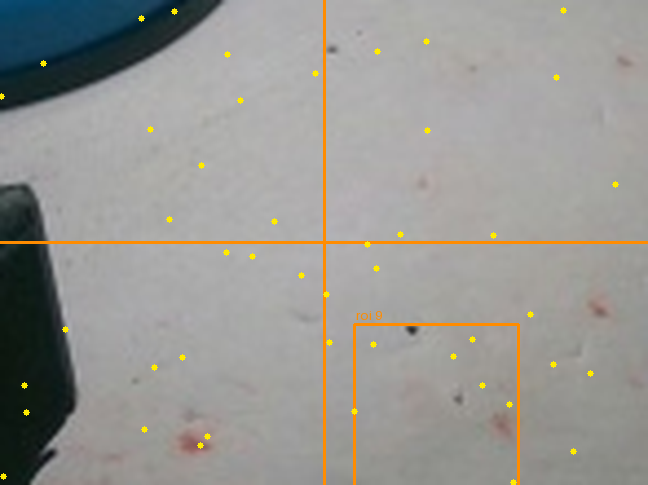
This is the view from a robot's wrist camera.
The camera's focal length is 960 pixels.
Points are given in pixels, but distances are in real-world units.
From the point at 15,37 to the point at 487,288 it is 99 millimetres.
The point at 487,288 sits 164 millimetres from the camera.
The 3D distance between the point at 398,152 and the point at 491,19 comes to 51 millimetres.
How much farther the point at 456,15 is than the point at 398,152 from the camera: 31 millimetres.
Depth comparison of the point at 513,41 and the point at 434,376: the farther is the point at 513,41.
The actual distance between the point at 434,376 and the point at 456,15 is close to 99 millimetres.
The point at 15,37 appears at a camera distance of 190 millimetres.
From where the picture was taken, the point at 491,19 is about 217 millimetres away.
